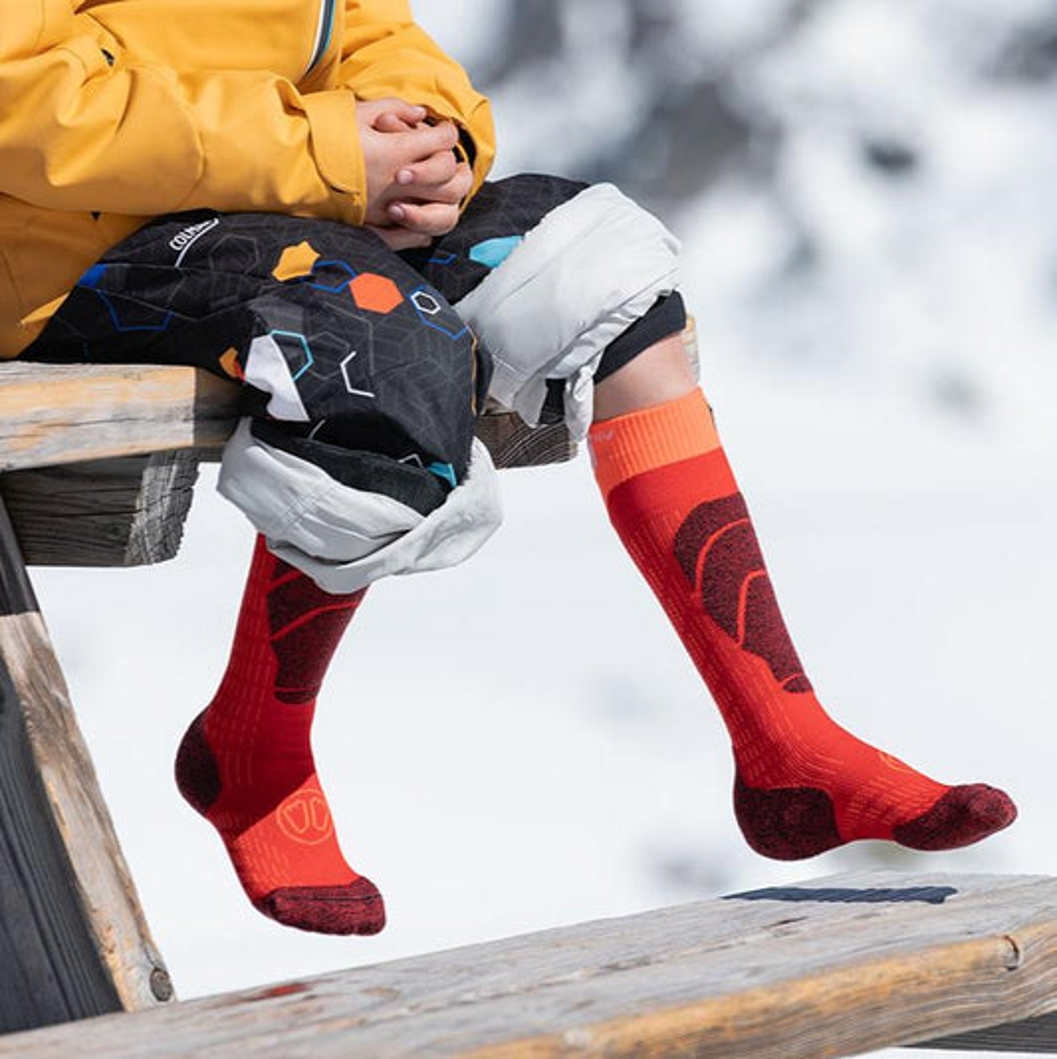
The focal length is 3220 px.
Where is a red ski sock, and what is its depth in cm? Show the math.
Location: (758, 653)
Opposite edges: (611, 419), (913, 847)
Span in pixels = sqrt((913 - 611)^2 + (847 - 419)^2) = 524 px
True span: about 38.0 cm
Depth = focal length * true span / span in pixels = 3220 * 38.0 / 524 = 233.5 cm
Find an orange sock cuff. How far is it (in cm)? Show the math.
Location: (651, 439)
Opposite edges: (593, 463), (710, 415)
Span in pixels = sqrt((710 - 593)^2 + (463 - 415)^2) = 126 px
True span: about 9.2 cm
Depth = focal length * true span / span in pixels = 3220 * 9.2 / 126 = 235.1 cm
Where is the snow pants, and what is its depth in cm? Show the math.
Location: (369, 355)
Opposite edges: (24, 355), (679, 326)
Span in pixels = sqrt((679 - 24)^2 + (355 - 326)^2) = 656 px
True span: about 44.6 cm
Depth = focal length * true span / span in pixels = 3220 * 44.6 / 656 = 218.9 cm
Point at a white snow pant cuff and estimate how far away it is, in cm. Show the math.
Location: (353, 516)
Opposite edges: (221, 492), (486, 538)
Span in pixels = sqrt((486 - 221)^2 + (538 - 492)^2) = 269 px
True span: about 18.1 cm
Depth = focal length * true span / span in pixels = 3220 * 18.1 / 269 = 216.7 cm
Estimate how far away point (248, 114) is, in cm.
223.9
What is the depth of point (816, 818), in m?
2.30
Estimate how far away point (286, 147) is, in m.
2.25
